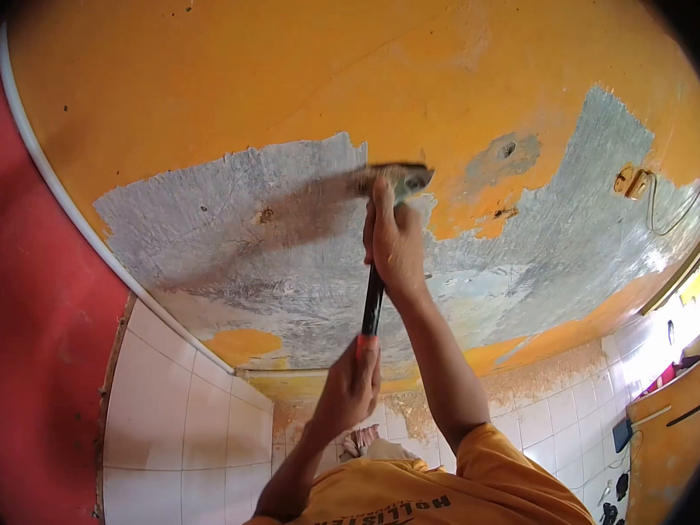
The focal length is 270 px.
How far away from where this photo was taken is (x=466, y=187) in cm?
34.4

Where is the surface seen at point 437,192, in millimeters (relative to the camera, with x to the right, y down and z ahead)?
(122, -97, 351)

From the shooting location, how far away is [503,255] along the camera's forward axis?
48.5 cm

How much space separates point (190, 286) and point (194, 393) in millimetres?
389

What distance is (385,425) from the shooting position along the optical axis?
1.369 meters

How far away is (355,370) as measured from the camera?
0.973 ft

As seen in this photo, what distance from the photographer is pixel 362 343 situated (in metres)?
0.305

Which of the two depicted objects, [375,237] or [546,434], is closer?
[375,237]

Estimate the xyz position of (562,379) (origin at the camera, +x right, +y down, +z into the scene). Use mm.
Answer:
(1626, 849, 1411)

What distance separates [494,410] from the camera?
1341mm

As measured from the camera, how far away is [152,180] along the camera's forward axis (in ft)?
0.920

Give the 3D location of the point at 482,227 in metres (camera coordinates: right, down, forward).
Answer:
(0.224, -0.060, 0.414)

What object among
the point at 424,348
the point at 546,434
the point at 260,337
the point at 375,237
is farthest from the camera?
the point at 546,434

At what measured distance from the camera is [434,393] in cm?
32.3

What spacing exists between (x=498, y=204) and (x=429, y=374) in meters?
0.276

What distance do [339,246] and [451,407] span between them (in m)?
0.296

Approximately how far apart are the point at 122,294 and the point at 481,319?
0.936 meters

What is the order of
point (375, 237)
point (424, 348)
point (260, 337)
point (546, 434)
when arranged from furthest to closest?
1. point (546, 434)
2. point (260, 337)
3. point (424, 348)
4. point (375, 237)

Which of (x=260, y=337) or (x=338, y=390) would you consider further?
(x=260, y=337)

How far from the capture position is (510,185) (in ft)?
1.131

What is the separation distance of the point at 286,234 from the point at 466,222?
284 mm

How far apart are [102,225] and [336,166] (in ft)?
1.348
